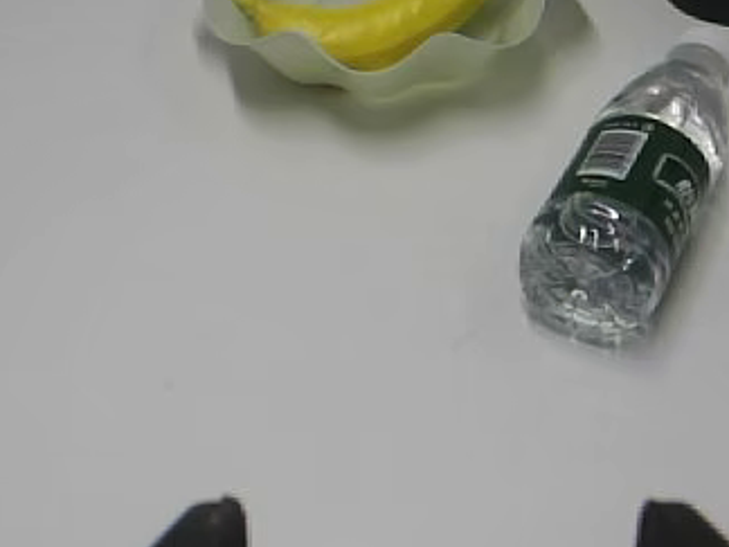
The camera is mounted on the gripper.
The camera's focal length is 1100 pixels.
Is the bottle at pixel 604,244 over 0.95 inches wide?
yes
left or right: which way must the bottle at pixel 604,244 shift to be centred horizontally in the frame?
left
